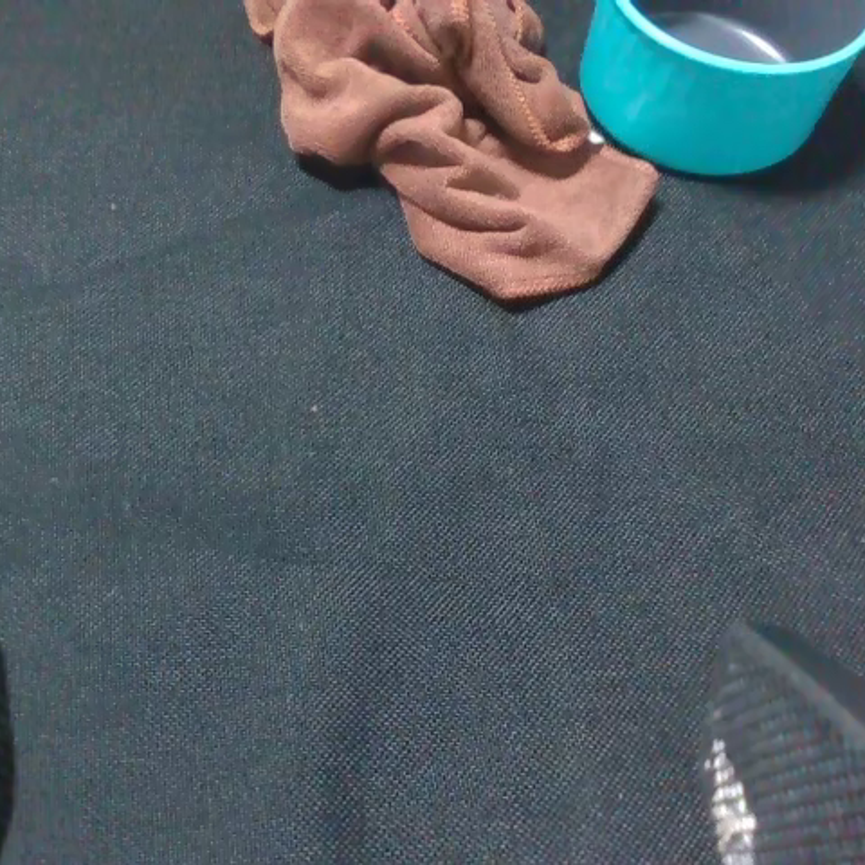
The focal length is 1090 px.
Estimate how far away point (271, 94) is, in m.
0.488
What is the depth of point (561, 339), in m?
0.422
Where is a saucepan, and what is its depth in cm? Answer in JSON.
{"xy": [723, 81], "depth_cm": 42.2}
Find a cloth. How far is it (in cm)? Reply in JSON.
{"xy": [464, 127], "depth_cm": 45.3}
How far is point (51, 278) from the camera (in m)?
0.433
